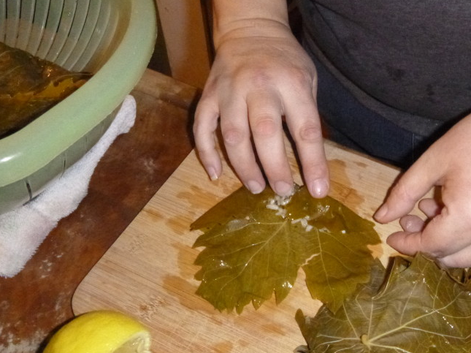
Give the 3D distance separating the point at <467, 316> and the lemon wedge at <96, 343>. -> They're about 24.5 cm apart.
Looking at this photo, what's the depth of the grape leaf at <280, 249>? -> Approximately 52.2 cm.
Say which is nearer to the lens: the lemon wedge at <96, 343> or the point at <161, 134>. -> Going with the lemon wedge at <96, 343>.
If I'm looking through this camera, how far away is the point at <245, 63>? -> The point at <245, 63> sits about 50.4 cm away.
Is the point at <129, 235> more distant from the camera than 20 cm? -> Yes
